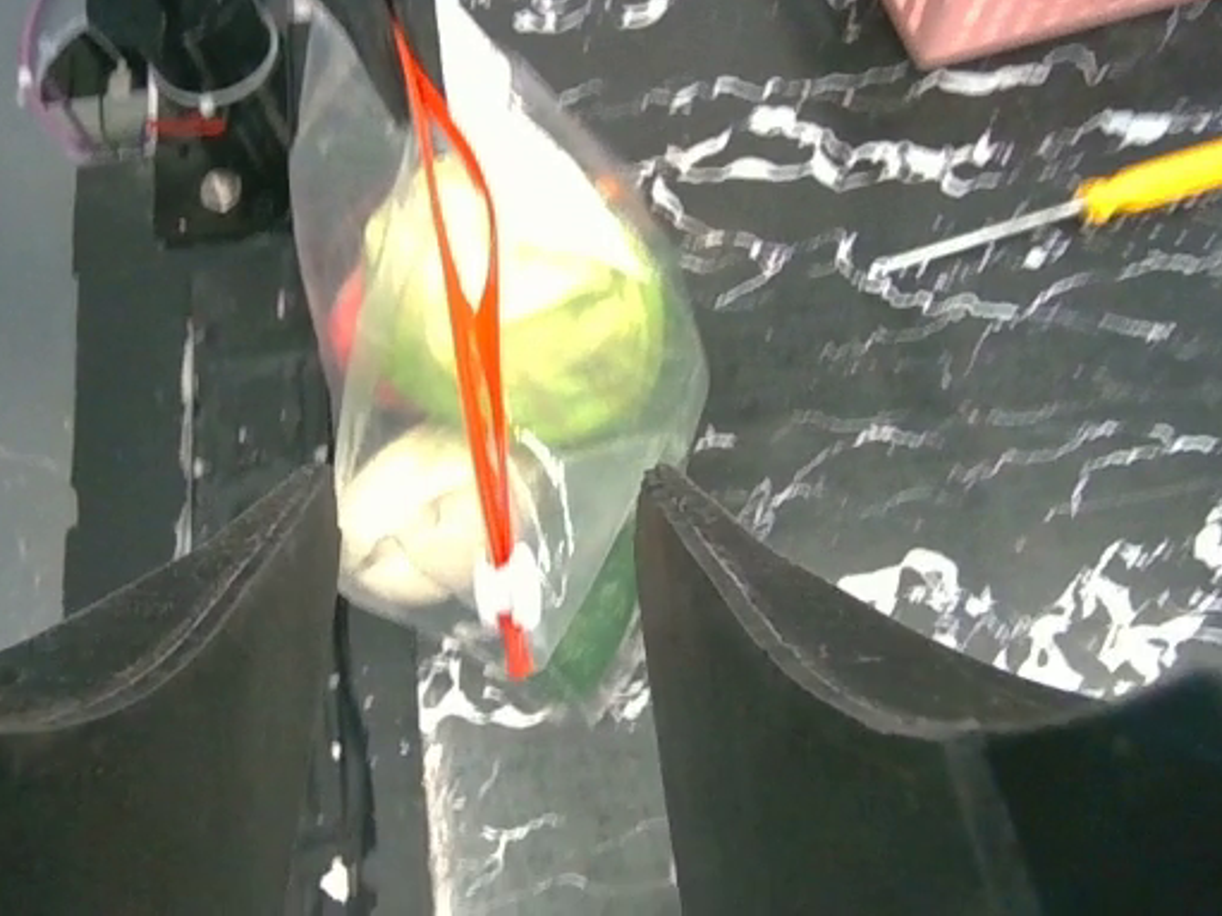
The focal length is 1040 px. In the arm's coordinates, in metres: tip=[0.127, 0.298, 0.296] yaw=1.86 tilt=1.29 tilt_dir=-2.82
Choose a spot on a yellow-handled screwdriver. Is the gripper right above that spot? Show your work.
Yellow-handled screwdriver: pixel (1201, 168)
Where the gripper would land: (561, 678)
Error right in the image ≈ 0.279 m
Error up in the image ≈ 0.201 m
Image right, in the arm's axes = (cos(yaw), sin(yaw)) = (cos(1.86), sin(1.86)) = (-0.285, 0.958)
Image up, in the arm's axes = (-sin(yaw), cos(yaw)) = (-0.958, -0.285)
Move = error right × image right + error up × image up = 0.279 × (-0.285, 0.958) + 0.201 × (-0.958, -0.285) = (-0.272, 0.210) m
Target = tip + move = (0.127, 0.298) + (-0.272, 0.210) = (-0.145, 0.508) m
Distance to move = √((-0.272)² + 0.210²) = 0.344 m
Lined up (within 0.02 m)? 0.344 ≥ 0.02, so no
